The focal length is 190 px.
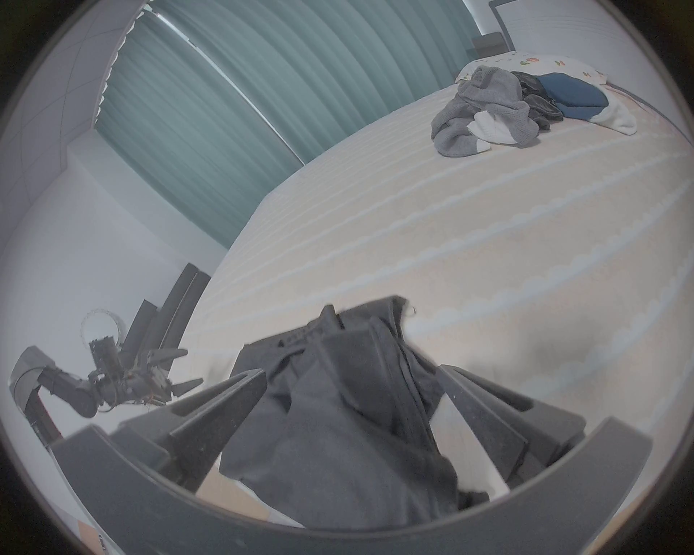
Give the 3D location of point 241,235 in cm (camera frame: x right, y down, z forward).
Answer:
(-58.9, -24.0, 95.7)

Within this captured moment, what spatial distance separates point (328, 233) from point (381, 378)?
0.925 ft

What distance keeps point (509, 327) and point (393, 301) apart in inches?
4.01

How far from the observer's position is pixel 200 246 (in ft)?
6.430

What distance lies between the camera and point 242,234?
98.3 cm

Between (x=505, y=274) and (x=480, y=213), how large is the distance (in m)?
0.088

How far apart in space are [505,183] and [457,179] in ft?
0.240

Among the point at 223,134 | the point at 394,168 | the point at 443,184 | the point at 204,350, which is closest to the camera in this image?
the point at 443,184

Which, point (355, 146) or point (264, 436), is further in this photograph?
point (355, 146)

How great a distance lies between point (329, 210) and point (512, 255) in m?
0.365

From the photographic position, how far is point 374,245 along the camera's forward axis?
0.864 feet

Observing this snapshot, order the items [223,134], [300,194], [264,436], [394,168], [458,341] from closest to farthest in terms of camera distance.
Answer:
1. [458,341]
2. [264,436]
3. [394,168]
4. [300,194]
5. [223,134]

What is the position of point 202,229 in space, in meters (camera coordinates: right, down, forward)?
(-1.867, -0.636, 2.010)

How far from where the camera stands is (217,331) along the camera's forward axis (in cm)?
43.2

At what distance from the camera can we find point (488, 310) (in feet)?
0.439

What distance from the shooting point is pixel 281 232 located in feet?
1.749

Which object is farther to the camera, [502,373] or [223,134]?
[223,134]

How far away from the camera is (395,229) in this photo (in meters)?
0.256

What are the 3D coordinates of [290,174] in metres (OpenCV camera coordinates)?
(-0.500, -0.915, 1.484)

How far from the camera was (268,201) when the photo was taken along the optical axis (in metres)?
1.116

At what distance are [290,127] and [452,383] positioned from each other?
5.522ft

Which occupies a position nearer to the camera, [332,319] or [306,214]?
[332,319]

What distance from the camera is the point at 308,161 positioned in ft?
4.545
